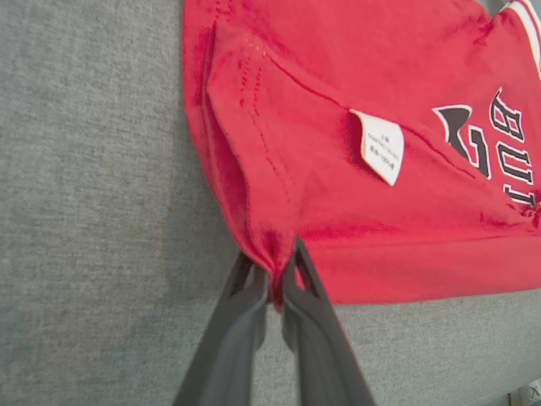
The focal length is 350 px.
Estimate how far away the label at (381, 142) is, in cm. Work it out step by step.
Real span ~ 3.3 cm
Edge pixels: (375, 117), (392, 185)
Span in the image = sqrt((392 - 375)**2 + (185 - 117)**2) = 70 px
Depth = focal length * real span / span in the image = 350 * 3.3 / 70 = 16.5 cm
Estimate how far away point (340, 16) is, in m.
0.16
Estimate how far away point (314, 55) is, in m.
0.15
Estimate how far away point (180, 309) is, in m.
0.11
